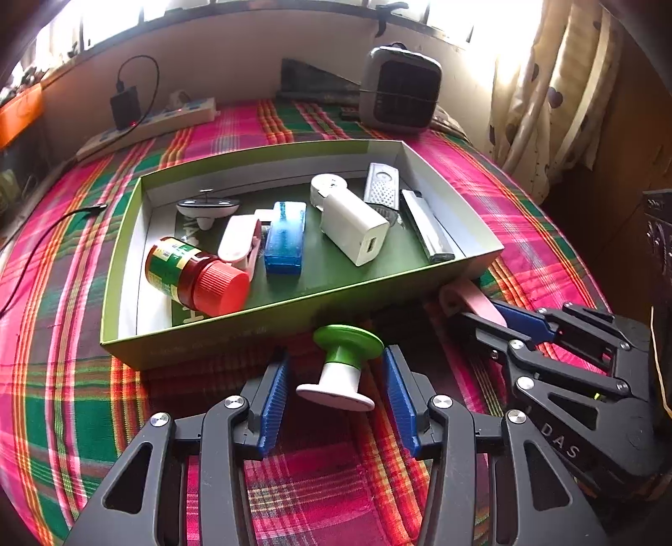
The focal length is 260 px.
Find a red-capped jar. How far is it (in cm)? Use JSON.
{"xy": [198, 277], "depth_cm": 11.0}
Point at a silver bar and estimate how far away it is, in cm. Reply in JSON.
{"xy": [424, 223], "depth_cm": 18.9}
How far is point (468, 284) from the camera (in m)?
0.145
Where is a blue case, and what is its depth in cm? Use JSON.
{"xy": [286, 235], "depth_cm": 15.0}
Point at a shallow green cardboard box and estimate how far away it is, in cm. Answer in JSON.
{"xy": [235, 336], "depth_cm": 11.0}
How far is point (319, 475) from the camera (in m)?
0.095
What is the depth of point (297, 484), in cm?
9.1
